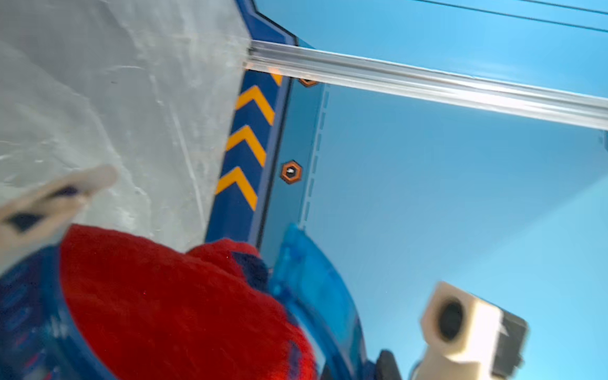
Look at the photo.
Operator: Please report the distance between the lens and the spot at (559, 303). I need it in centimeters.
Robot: about 61.1 cm
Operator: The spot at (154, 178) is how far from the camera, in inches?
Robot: about 17.9 in
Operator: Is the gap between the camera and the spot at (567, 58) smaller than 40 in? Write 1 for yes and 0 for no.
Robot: 1
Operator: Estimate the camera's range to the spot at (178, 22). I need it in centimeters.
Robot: about 44.4 cm
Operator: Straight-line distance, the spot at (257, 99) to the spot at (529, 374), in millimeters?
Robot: about 724 mm
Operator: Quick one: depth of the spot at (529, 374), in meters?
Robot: about 0.600 m
